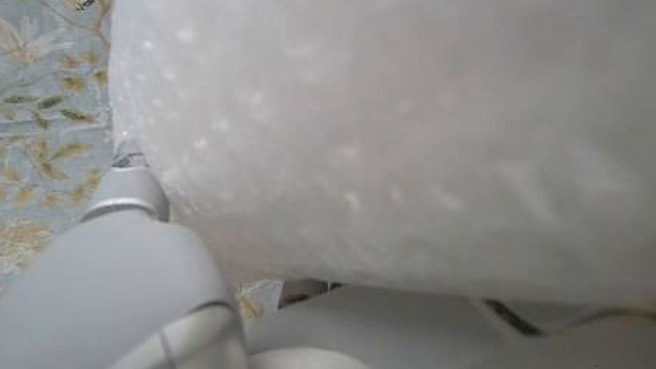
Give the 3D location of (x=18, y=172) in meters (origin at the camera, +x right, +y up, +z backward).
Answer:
(-0.413, 0.015, -0.396)

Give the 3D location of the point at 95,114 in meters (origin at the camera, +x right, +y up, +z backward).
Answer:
(-0.385, 0.106, -0.507)

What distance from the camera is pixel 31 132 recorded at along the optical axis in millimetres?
432

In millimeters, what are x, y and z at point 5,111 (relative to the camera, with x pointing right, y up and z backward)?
(-458, 96, -425)

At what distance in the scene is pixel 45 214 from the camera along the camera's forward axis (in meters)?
0.387

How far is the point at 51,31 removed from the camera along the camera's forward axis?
53.1 centimetres

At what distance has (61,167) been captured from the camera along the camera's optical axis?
16.99 inches

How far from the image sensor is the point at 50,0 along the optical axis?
0.556 meters

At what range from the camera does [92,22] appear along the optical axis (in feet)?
1.949

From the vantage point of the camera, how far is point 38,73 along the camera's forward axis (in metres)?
0.481

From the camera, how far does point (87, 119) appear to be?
49.4 centimetres

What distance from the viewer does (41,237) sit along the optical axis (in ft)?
1.212
